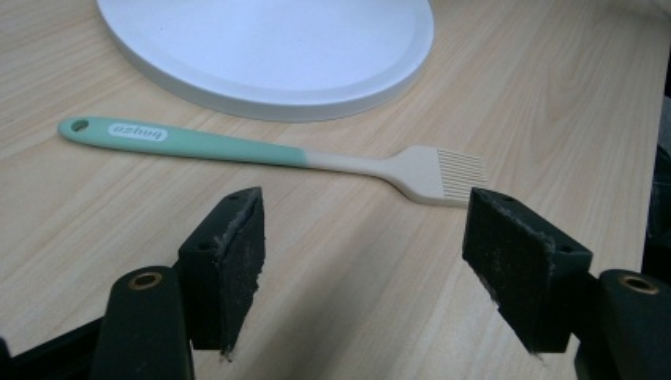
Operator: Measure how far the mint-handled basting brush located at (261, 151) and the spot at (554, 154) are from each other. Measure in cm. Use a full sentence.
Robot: Taking depth into account, the mint-handled basting brush located at (261, 151) and the spot at (554, 154) are 17.4 centimeters apart.
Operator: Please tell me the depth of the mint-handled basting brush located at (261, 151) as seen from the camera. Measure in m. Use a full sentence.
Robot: In camera coordinates, the mint-handled basting brush located at (261, 151) has a depth of 0.161 meters.
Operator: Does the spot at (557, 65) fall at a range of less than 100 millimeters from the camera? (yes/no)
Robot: No.
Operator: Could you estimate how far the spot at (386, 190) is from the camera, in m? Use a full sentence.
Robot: The spot at (386, 190) appears at a camera distance of 0.170 meters.
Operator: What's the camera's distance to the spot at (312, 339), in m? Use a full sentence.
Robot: Seen from the camera, the spot at (312, 339) lies at a depth of 0.130 meters.
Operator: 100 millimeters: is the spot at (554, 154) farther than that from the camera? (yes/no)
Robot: Yes.
